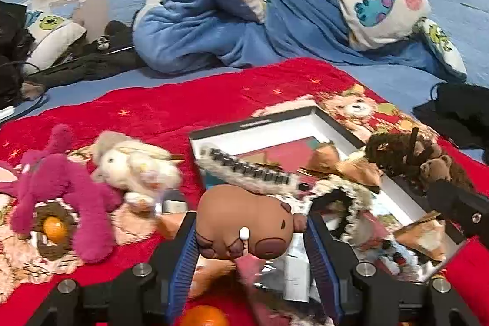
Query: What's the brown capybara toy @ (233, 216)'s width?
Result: 2.5 centimetres.
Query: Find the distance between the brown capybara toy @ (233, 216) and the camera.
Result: 10.4 centimetres.
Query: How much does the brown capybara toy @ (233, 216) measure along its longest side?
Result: 4.7 centimetres.
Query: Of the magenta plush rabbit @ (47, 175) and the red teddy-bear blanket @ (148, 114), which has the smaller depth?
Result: The magenta plush rabbit.
